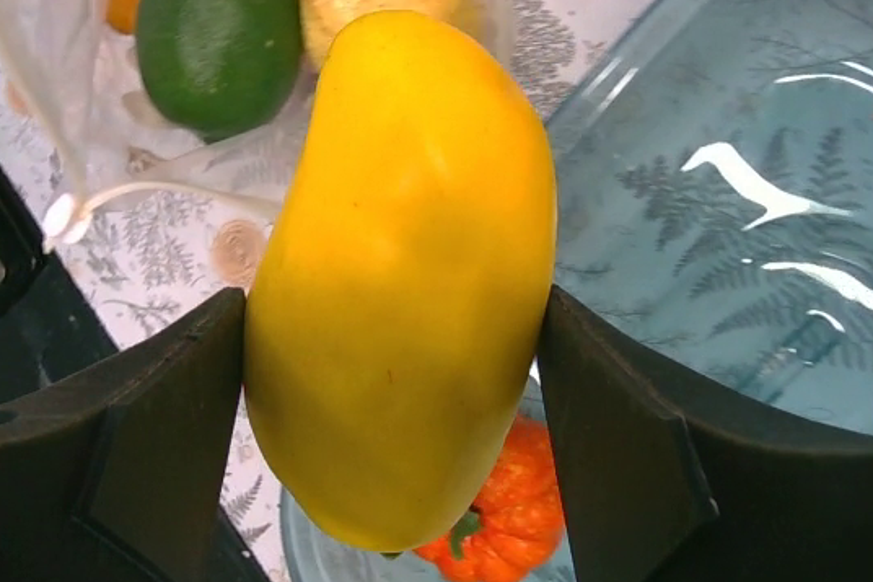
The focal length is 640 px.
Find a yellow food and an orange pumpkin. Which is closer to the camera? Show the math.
Yellow food: pixel (396, 302), depth ≈ 11.4 cm
Orange pumpkin: pixel (508, 533), depth ≈ 26.1 cm
Comparison: 11.4 < 26.1
Answer: yellow food
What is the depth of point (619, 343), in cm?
10.6
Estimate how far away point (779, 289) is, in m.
0.270
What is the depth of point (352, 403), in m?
0.119
